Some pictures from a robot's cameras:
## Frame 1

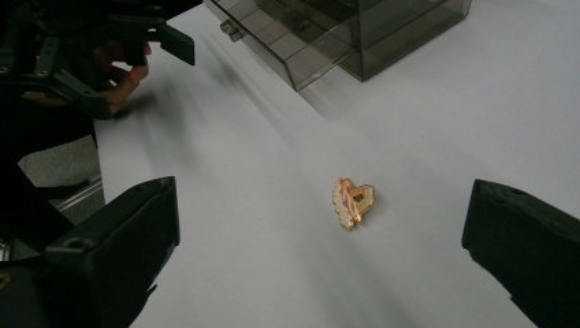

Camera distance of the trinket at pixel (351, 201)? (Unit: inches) 8.1
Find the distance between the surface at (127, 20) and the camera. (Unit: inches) 10.2
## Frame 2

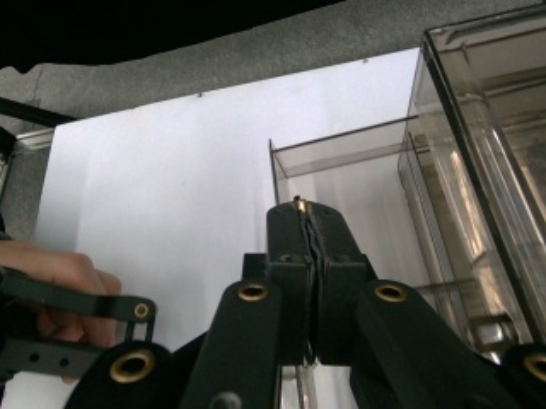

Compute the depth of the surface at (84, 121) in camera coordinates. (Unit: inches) 11.9
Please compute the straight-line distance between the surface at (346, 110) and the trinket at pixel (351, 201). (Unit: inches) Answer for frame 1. 3.8
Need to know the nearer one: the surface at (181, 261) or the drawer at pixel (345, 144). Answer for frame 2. drawer at pixel (345, 144)
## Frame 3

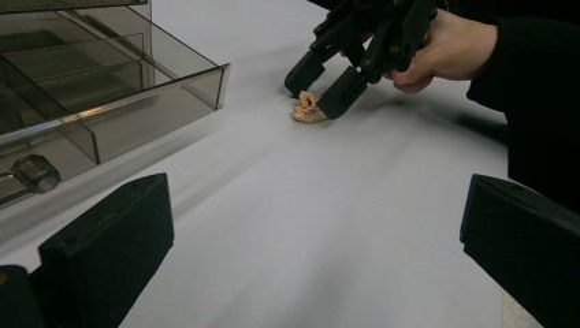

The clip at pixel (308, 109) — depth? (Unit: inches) 10.2
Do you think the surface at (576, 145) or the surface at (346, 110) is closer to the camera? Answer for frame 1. surface at (576, 145)
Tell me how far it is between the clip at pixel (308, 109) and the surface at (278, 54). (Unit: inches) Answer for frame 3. 5.0
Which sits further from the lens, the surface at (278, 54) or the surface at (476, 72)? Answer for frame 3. surface at (278, 54)
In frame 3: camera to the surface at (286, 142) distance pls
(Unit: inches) 9.1
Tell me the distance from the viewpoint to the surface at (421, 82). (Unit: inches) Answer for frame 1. 10.3
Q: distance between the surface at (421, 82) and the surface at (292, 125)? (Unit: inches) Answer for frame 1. 4.8
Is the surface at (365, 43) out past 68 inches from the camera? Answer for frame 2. No
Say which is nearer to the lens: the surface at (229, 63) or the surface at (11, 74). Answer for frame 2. surface at (229, 63)
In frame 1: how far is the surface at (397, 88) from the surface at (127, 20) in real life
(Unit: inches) 9.7
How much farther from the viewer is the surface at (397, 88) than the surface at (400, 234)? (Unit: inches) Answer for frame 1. 2.9
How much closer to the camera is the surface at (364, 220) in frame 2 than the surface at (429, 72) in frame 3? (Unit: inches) 1.9
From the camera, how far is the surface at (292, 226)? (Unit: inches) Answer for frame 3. 6.8
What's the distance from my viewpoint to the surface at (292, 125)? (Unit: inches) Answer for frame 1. 10.7
